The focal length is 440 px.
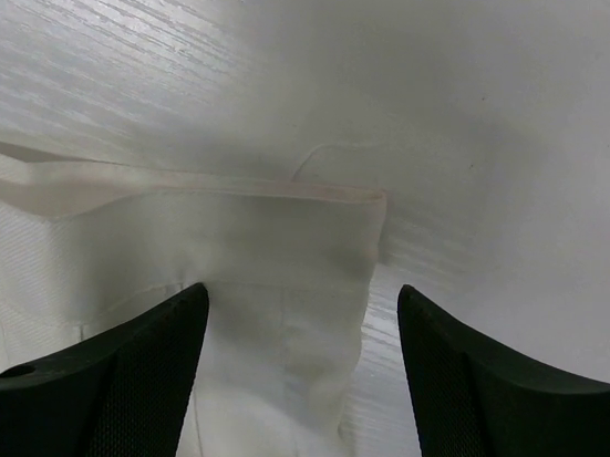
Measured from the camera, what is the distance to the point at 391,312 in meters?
0.17

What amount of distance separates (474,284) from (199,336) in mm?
103

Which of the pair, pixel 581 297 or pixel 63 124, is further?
pixel 581 297

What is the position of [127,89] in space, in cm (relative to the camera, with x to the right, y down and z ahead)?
(-5.1, -4.0, 12.6)

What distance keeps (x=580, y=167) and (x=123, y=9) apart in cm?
15.3

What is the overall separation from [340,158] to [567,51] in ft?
0.25

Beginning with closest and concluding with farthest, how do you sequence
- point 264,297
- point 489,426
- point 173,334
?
point 489,426, point 173,334, point 264,297

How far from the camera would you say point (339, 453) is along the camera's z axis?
197 millimetres

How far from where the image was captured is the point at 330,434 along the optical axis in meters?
0.19

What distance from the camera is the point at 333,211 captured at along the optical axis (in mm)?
147

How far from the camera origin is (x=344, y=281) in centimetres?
15.8

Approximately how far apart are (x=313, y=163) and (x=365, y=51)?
3.7 cm

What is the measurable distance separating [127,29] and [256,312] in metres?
0.10

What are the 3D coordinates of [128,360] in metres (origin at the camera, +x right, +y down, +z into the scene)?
(-0.035, 0.026, 0.087)

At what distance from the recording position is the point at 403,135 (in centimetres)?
13.8

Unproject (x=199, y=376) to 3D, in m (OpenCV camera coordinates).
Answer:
(-0.041, 0.058, 0.170)

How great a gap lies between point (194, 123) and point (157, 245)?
0.132ft

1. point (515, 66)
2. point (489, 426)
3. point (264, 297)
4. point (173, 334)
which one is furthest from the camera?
point (264, 297)

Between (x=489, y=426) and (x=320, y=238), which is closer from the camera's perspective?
(x=489, y=426)

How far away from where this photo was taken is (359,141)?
138mm

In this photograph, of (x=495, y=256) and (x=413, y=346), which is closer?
(x=413, y=346)

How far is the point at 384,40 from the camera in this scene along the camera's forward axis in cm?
12.6

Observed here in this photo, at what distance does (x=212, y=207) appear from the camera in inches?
5.59
